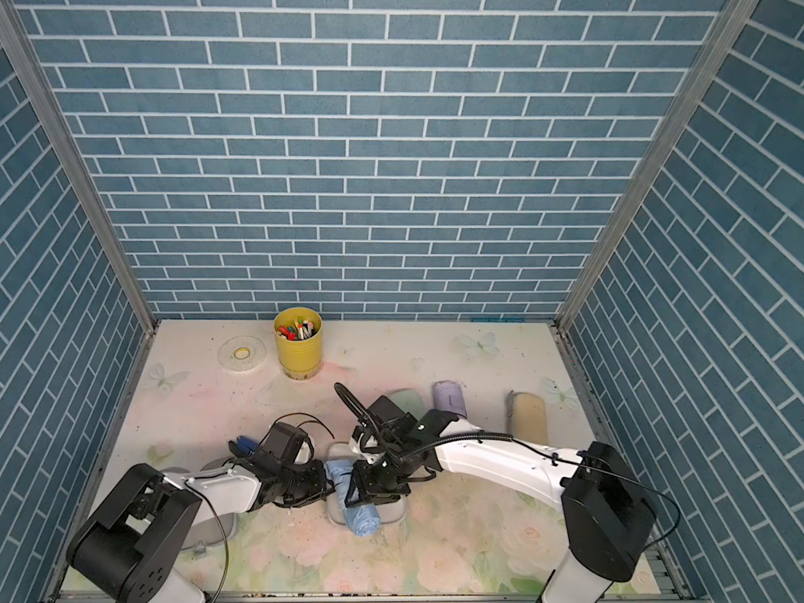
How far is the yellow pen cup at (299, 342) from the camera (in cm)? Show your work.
Endpoints: (276, 342), (322, 342)
True size ≈ 10.6 cm
Size in the image = 322 − 276 = 46 px
Focal length ≈ 430 px
Distance = focal length × true size / size in the image = 430 × 10.6 / 46 = 99.1 cm
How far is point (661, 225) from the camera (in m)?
0.906
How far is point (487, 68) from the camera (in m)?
0.785
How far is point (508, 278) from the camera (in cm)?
116.4
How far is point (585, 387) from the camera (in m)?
1.163
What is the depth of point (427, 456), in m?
0.623
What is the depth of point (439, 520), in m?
0.885
